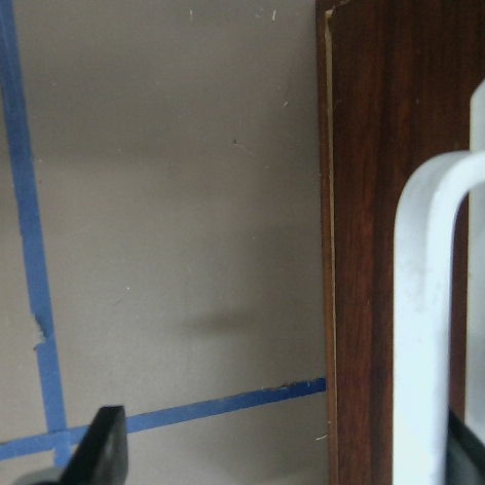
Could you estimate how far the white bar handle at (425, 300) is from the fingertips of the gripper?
About 6.7cm.

